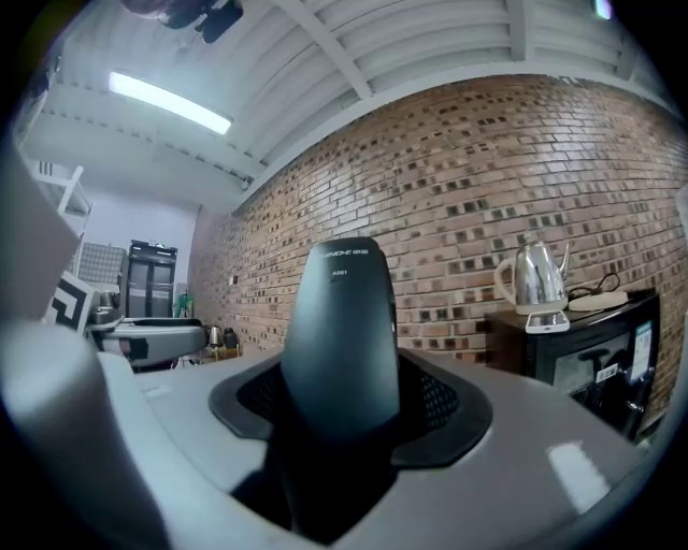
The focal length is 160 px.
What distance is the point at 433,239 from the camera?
0.619m

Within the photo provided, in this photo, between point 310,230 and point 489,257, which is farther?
point 310,230

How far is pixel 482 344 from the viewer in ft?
1.538

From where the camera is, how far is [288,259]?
1.104 m

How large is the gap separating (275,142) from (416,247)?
1.897 m

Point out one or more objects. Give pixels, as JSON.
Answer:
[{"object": "handset", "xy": [341, 333]}]

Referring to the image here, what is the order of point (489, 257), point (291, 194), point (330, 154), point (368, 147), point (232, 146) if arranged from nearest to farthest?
point (489, 257) → point (368, 147) → point (330, 154) → point (291, 194) → point (232, 146)

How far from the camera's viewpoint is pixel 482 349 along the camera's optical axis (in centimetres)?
46.6

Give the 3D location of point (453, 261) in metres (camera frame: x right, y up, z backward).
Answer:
(0.421, 0.046, -0.569)

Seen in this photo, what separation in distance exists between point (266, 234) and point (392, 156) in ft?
3.800

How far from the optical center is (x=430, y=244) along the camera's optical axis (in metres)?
0.624

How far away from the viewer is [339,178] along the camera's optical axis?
3.089ft

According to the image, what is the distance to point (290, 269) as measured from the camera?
1.077 metres

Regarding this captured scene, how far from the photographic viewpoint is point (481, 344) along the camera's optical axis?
471 mm

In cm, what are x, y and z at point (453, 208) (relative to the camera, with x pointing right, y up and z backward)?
(44.9, 27.0, -58.2)

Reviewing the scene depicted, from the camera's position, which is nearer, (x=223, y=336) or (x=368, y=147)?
(x=368, y=147)

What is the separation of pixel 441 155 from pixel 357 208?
1.670 ft

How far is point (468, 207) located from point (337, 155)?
35.52 inches
